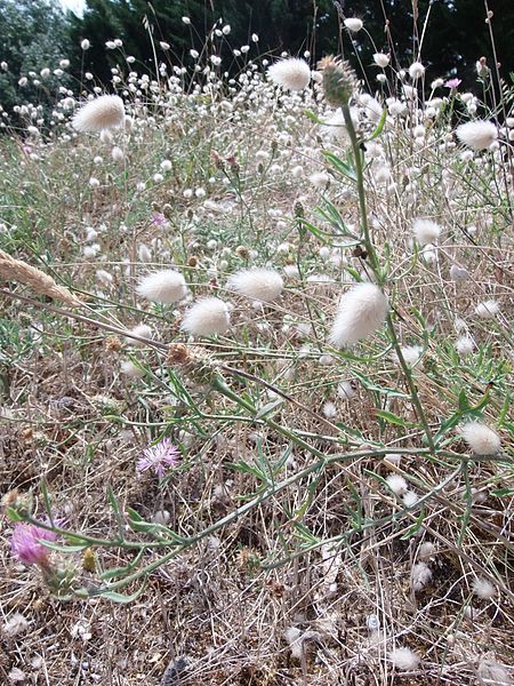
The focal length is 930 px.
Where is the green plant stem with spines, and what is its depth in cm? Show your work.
Position in the image: (379, 273)
Opposite edges: (345, 105), (431, 452)
Apparent size = sqrt((431 - 345)^2 + (452 - 105)^2) = 357 px
Physical size ≈ 12.2 cm
Depth = focal length * physical size / apparent size = 930 * 12.2 / 357 = 31.8 cm
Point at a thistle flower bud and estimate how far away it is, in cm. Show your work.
Position in the image: (337, 80)
Opposite edges: (331, 56), (343, 104)
Apparent size = sqrt((343 - 331)^2 + (104 - 56)^2) = 49 px
Physical size ≈ 1.6 cm
Depth = focal length * physical size / apparent size = 930 * 1.6 / 49 = 30.4 cm
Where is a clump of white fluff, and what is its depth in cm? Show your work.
Position in the image: (359, 314)
Opposite edges: (335, 345), (379, 288)
Apparent size = sqrt((379 - 335)^2 + (345 - 288)^2) = 72 px
Physical size ≈ 2.6 cm
Depth = focal length * physical size / apparent size = 930 * 2.6 / 72 = 33.6 cm
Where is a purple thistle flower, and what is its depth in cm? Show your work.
Position in the image: (31, 543)
Opposite edges: (17, 524), (45, 564)
Apparent size = sqrt((45 - 17)^2 + (564 - 524)^2) = 49 px
Physical size ≈ 1.8 cm
Depth = focal length * physical size / apparent size = 930 * 1.8 / 49 = 34.2 cm
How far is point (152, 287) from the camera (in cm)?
42.5
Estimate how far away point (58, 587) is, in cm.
33.9
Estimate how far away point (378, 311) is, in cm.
33.5
